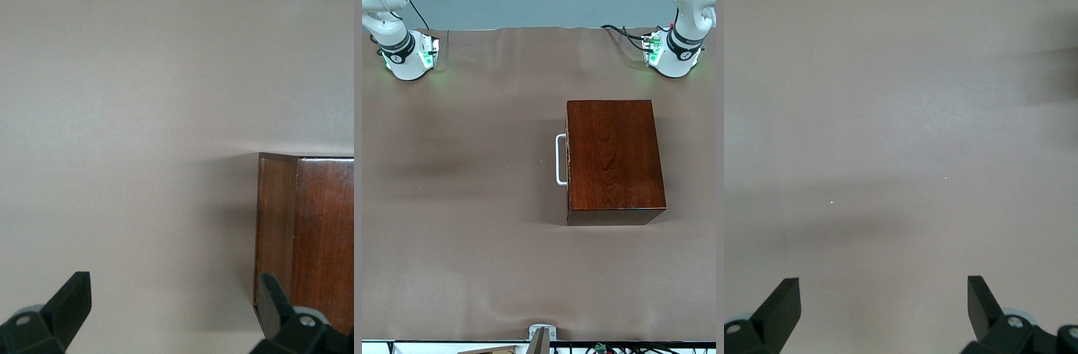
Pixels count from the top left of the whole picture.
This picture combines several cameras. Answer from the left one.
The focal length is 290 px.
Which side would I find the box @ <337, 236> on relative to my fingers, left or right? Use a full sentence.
In the photo, the box @ <337, 236> is found to the right of the gripper.
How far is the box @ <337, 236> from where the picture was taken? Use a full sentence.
The depth of the box @ <337, 236> is 0.405 metres.
